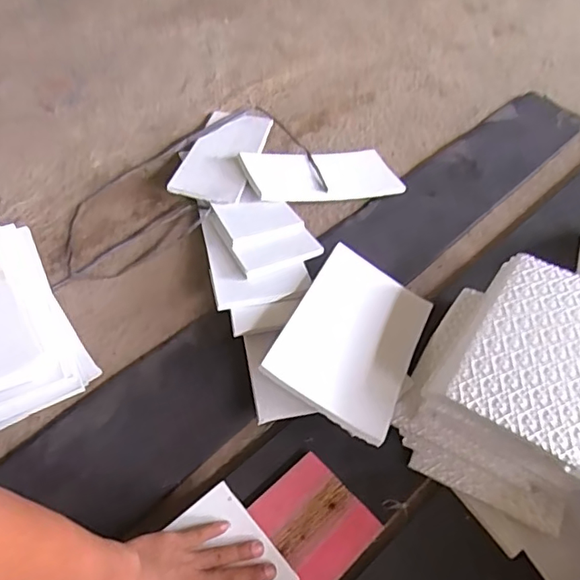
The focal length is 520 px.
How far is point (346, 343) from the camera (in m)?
0.710
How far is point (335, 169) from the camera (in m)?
0.939
